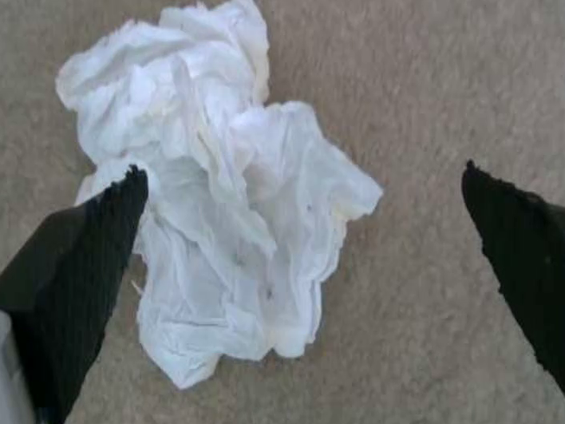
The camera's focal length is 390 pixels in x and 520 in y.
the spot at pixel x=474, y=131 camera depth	0.15 metres
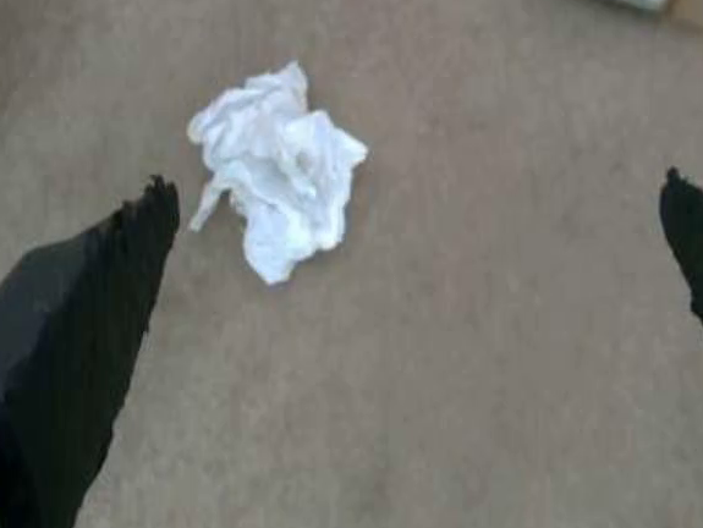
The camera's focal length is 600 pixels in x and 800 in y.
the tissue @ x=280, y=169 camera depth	0.38 metres
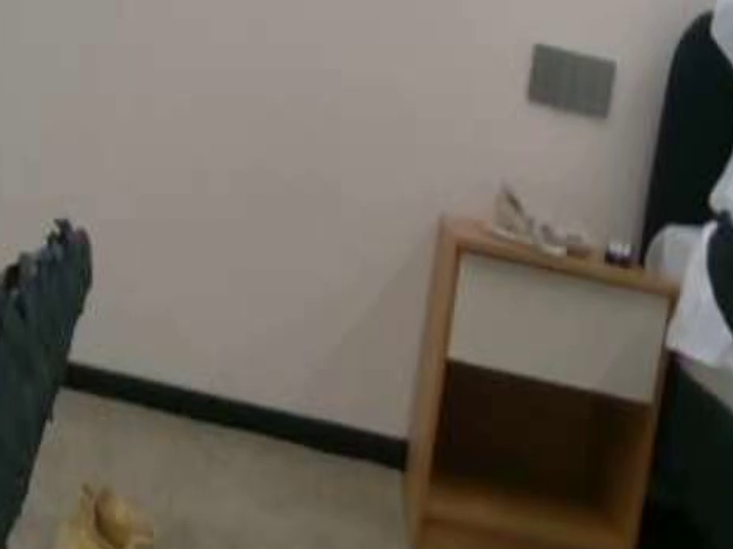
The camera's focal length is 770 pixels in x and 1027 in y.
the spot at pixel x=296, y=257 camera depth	1.61 metres
